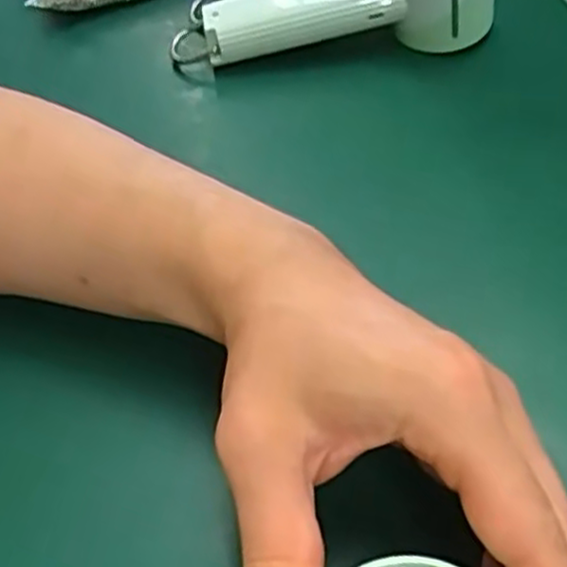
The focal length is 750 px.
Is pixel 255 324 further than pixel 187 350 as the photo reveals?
No

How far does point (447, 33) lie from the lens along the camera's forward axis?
1.459ft

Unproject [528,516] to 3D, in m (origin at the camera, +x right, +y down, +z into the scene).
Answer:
(0.064, 0.060, 0.196)

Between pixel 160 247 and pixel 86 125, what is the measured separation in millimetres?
82

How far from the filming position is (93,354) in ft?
1.110

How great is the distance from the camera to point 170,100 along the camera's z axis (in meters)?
0.479

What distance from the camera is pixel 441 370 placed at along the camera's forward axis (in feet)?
0.678

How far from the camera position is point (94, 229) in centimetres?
28.2

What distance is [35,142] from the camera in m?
0.300

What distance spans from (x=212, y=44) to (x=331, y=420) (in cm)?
29.2

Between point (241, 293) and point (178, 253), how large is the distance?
0.031 metres

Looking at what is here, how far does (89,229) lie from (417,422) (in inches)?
5.76

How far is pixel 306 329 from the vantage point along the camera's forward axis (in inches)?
9.10

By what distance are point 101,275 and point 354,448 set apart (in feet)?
0.405

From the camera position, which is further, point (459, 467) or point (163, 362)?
point (163, 362)

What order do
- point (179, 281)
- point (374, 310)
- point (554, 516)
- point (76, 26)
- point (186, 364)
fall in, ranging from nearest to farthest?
point (554, 516) < point (374, 310) < point (179, 281) < point (186, 364) < point (76, 26)

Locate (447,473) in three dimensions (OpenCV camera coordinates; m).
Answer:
(0.045, 0.052, 0.206)

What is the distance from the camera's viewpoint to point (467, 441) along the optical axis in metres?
0.199

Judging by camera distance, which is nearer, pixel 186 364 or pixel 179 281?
pixel 179 281

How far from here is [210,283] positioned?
0.851 ft

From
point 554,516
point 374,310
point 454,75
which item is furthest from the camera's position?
point 454,75

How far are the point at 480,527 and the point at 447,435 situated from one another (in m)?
0.026

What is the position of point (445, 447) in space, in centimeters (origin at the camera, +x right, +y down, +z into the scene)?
(4.3, 4.4, 20.2)
